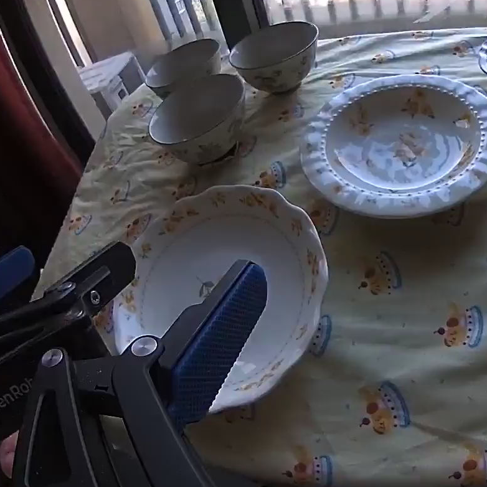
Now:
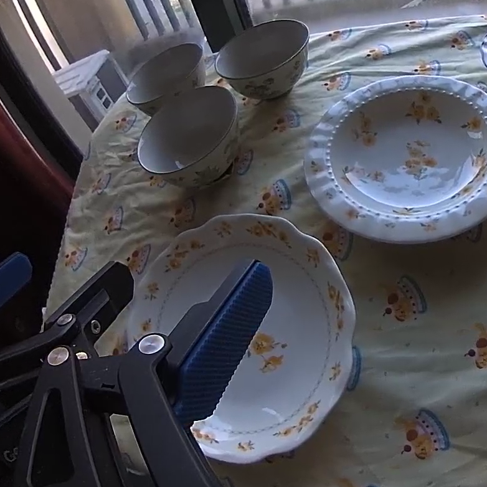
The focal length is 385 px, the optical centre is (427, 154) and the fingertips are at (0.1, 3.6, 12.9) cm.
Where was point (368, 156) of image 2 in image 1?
[362, 143]
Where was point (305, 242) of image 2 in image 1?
[291, 212]
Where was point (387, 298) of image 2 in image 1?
[364, 272]
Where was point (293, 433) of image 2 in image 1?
[252, 388]
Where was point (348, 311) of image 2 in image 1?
[321, 275]
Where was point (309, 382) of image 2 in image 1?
[277, 343]
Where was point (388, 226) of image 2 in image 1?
[371, 202]
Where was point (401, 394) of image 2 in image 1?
[367, 364]
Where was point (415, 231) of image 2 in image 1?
[395, 207]
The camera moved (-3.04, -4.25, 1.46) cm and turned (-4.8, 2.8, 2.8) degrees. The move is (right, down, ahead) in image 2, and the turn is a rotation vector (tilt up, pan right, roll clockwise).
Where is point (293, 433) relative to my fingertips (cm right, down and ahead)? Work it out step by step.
In image 1: (252, 388)
Lens distortion: too large to triangulate
Estimated depth ≈ 19.9 cm
Right of the camera ≈ -9.1 cm
Down from the camera ≈ 19.1 cm
From the fingertips = (right, down, depth) − fingertips = (-9.1, 19.1, 19.9) − (0.1, 3.6, 12.9) = (-9.2, 15.5, 7.0) cm
Would the fingertips close on that exact spot? no
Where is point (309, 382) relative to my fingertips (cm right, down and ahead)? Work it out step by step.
In image 1: (277, 343)
Lens distortion: too large to triangulate
Estimated depth ≈ 23.9 cm
Right of the camera ≈ -8.7 cm
Down from the camera ≈ 16.9 cm
From the fingertips = (right, down, depth) − fingertips = (-8.7, 16.9, 23.9) − (0.1, 3.6, 12.9) = (-8.8, 13.3, 11.0) cm
Would the fingertips close on that exact spot? no
